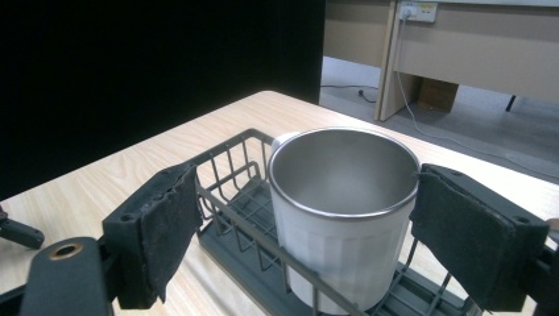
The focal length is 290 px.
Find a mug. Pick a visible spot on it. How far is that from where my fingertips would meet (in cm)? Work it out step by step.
Where the fingertips would meet: pixel (301, 174), depth ≈ 11.2 cm
Mug: pixel (342, 170), depth ≈ 21.1 cm
Forward = object depth - fingertip depth = 21.1 - 11.2 = 9.9 cm
Right of the fingertips ≈ 3.8 cm
Down from the fingertips ≈ 0.3 cm
Distance = √(forward² + right² + down²) = √(9.9² + 3.8² + 0.3²) = 10.6 cm
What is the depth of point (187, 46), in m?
1.030
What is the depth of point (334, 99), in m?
2.118
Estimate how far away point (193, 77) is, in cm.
108.7
